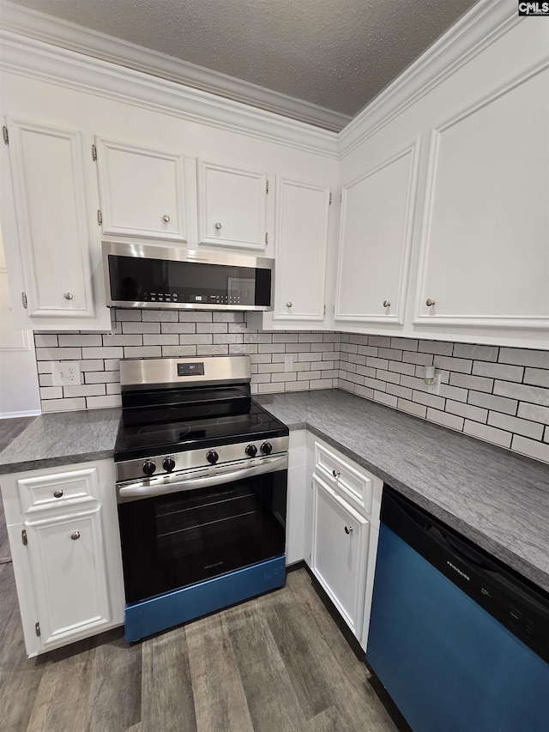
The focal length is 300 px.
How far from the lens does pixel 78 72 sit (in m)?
1.26

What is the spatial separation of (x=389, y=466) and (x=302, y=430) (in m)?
0.56

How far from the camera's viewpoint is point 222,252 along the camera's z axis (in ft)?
5.19

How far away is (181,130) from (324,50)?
750 mm

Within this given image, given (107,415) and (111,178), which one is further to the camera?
(107,415)

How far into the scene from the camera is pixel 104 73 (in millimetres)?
1281

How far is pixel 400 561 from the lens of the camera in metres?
1.05

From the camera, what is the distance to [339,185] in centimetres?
180

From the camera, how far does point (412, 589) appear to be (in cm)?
100

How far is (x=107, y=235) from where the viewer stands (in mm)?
1399

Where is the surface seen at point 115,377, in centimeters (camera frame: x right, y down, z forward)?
(-91, 6, 172)

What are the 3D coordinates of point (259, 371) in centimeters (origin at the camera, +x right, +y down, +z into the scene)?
(-10, 4, 207)

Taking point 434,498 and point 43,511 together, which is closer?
point 434,498

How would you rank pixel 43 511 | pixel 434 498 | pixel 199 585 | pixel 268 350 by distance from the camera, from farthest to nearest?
pixel 268 350 → pixel 199 585 → pixel 43 511 → pixel 434 498

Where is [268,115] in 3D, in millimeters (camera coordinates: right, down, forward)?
(-29, -1293, 1561)

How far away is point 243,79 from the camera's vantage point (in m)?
1.59

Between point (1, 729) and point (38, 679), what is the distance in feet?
0.51

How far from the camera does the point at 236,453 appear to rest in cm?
140

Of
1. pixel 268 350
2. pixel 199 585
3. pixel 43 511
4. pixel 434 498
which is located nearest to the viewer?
pixel 434 498

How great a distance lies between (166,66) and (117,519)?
2.17 meters

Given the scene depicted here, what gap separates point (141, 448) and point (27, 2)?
185 centimetres

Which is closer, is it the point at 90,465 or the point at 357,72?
the point at 90,465

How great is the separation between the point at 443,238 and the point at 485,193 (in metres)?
0.19
